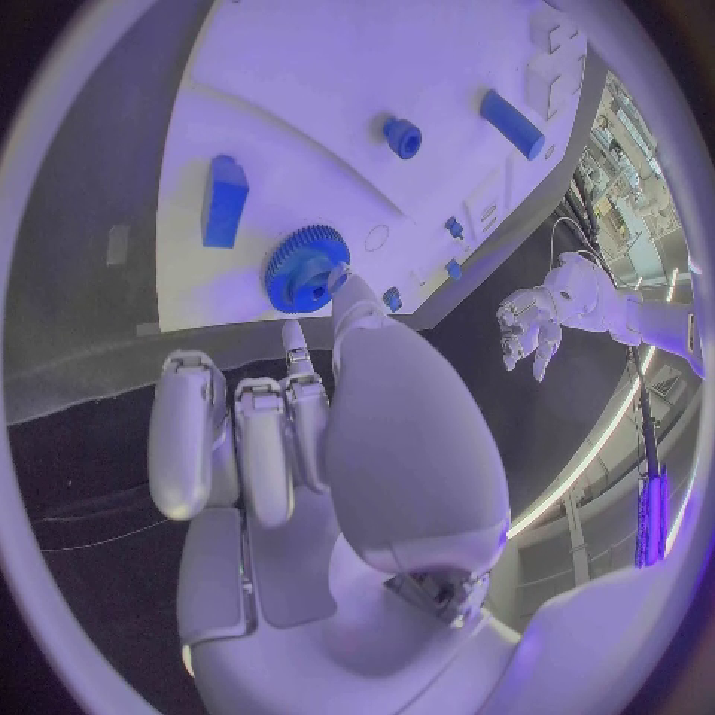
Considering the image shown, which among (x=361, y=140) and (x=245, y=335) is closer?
(x=361, y=140)

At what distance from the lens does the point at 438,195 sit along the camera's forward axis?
0.141 metres

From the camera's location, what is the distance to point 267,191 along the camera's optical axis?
0.256 ft

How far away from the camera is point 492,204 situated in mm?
178

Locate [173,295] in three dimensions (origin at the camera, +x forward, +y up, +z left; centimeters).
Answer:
(8.3, 2.7, 9.9)

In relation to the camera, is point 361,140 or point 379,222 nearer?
point 361,140

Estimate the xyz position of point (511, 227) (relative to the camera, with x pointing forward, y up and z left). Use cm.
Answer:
(29.9, 21.4, -33.1)

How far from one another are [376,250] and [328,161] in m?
0.090

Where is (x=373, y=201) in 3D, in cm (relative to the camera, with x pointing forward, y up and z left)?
(11.8, 8.3, -1.5)

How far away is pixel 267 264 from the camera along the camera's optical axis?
11.3 centimetres

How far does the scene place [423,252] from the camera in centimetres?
21.1

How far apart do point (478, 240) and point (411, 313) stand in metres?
0.177

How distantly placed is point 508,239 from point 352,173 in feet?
1.550

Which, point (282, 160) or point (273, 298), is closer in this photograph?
point (282, 160)

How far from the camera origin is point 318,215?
0.348ft

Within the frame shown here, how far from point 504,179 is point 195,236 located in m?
0.287

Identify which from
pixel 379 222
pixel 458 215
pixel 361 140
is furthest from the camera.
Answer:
pixel 458 215

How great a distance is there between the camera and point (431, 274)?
282mm

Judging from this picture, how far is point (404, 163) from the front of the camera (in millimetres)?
88

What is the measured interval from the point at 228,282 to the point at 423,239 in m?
0.183

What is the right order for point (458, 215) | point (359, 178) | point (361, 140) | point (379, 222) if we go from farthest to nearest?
1. point (458, 215)
2. point (379, 222)
3. point (359, 178)
4. point (361, 140)

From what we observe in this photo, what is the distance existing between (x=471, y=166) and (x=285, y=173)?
0.156m

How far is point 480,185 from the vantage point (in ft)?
0.485
